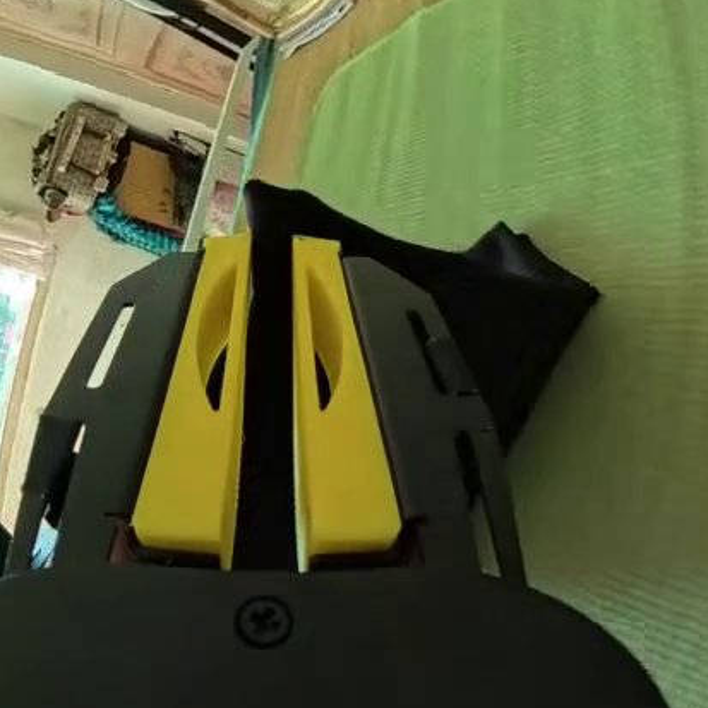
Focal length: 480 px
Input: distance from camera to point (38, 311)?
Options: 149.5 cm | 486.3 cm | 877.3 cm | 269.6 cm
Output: 269.6 cm
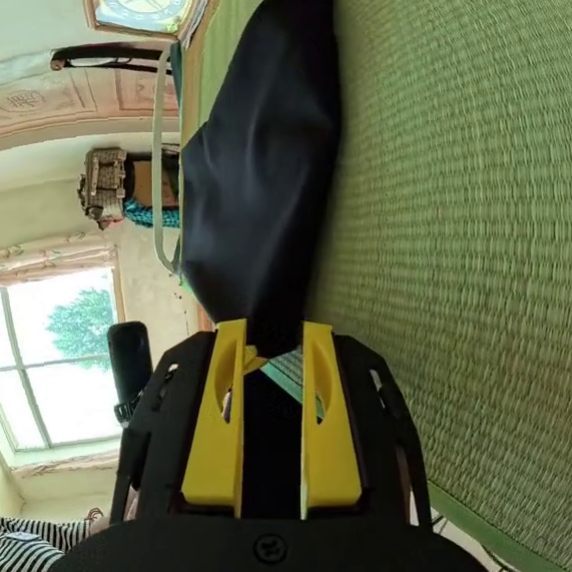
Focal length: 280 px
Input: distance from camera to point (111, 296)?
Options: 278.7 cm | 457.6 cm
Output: 278.7 cm
